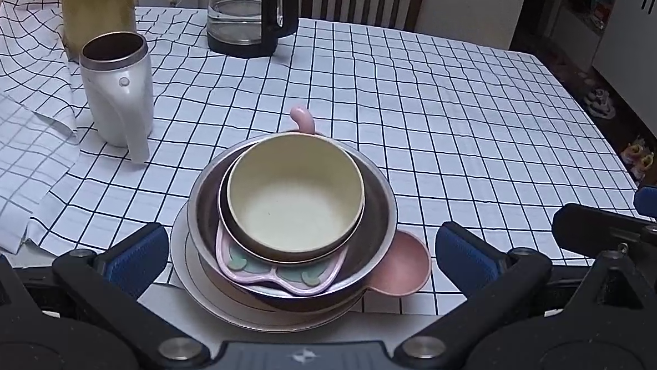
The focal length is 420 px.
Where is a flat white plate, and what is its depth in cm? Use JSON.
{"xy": [197, 284], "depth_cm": 35.1}
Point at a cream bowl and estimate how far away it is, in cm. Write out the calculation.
Position in the image: (297, 201)
Endpoints: (229, 213), (362, 179)
Apparent size = sqrt((362 - 229)^2 + (213 - 179)^2) = 137 px
Actual size: about 11.3 cm
Depth = focal length * actual size / apparent size = 420 * 11.3 / 137 = 34.6 cm
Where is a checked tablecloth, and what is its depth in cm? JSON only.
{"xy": [419, 101], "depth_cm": 68.4}
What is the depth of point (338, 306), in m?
0.334
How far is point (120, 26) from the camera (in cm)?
68.3
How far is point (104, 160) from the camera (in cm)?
49.6
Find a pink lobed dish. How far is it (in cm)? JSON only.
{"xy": [405, 265], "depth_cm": 35.8}
